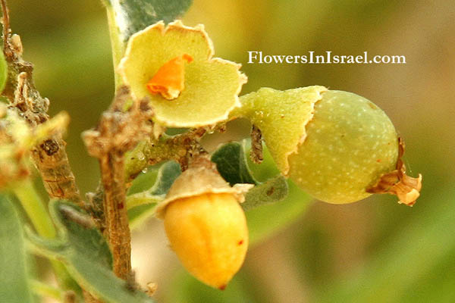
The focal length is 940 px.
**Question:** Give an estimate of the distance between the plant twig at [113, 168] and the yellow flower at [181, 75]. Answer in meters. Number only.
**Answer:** 0.013

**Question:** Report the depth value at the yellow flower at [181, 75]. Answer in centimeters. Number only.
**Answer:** 8.2

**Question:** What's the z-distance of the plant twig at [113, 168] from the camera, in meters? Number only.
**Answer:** 0.073

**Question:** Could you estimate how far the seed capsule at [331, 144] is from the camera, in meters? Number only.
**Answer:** 0.085

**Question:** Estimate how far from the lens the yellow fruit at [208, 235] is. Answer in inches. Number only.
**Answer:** 3.0

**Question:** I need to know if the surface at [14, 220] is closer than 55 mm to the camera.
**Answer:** no

